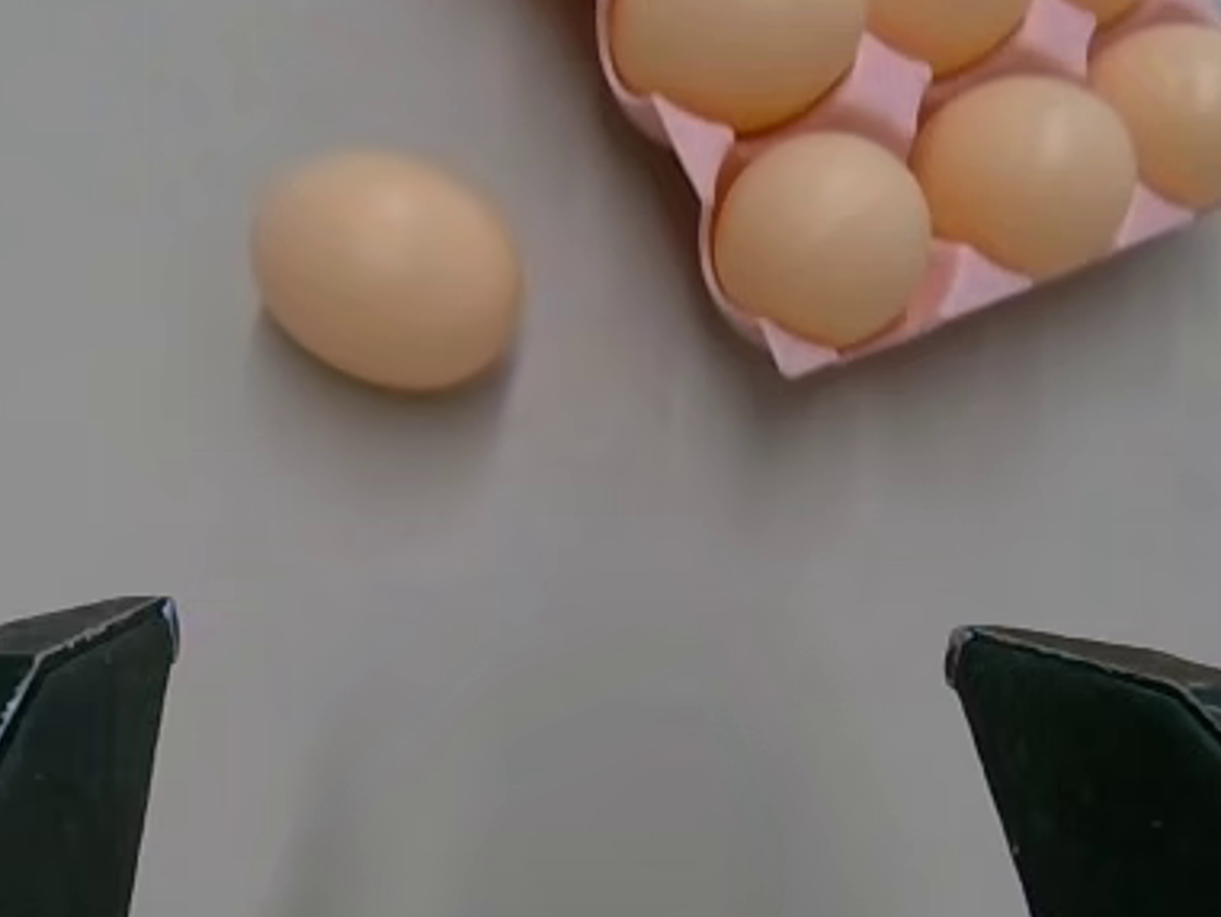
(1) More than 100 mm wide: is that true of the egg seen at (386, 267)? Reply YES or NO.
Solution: NO
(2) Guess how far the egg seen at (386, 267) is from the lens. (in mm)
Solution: 208 mm
